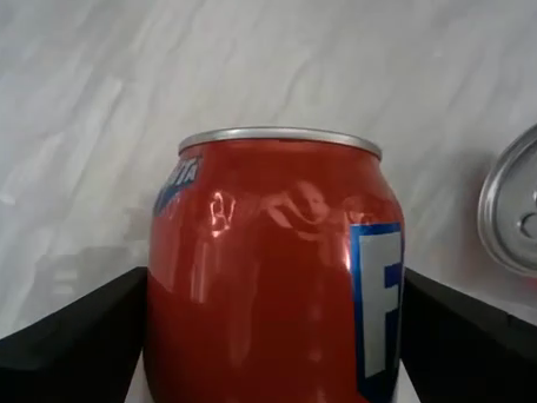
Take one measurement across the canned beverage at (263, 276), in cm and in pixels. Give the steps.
Real size ~ 5.5 cm
Edges: (149, 273), (401, 280)
Apparent size = sqrt((401 - 149)**2 + (280 - 273)**2) = 252 px
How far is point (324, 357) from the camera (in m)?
0.071
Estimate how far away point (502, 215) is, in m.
0.141
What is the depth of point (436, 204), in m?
0.138
